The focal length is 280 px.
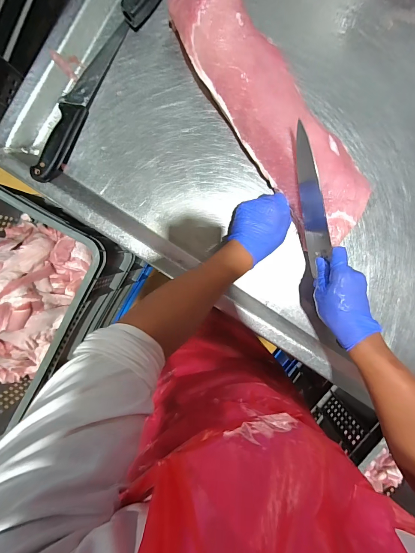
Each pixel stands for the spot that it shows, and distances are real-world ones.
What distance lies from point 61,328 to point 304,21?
0.73 m

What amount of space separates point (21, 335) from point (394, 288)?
80.7 cm

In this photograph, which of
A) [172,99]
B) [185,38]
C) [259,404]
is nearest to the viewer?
[259,404]

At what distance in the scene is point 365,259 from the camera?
0.51 m

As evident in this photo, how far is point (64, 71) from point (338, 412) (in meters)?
1.01

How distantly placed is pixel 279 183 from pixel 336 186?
0.09 metres

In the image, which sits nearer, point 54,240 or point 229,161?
point 229,161

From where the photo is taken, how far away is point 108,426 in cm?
21.9

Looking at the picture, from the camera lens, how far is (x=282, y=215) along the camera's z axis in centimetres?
43.5

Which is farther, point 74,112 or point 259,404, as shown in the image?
point 74,112

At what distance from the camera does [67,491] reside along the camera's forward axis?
6.84 inches

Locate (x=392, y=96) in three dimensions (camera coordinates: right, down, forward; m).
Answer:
(0.321, -0.312, 0.485)

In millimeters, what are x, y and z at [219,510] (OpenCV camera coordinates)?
(6, 122, 146)

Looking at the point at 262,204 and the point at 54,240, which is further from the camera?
the point at 54,240

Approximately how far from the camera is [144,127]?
0.48m

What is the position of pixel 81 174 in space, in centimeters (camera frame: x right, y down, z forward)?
(-21.8, -17.6, 48.5)

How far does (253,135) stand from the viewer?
0.45m

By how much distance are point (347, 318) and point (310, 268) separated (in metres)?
0.12

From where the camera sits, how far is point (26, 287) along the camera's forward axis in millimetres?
654

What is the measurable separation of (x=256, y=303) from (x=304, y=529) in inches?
13.97

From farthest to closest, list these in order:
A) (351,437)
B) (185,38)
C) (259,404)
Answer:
(351,437) → (185,38) → (259,404)

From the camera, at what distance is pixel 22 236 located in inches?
30.00

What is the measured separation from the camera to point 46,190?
0.46m
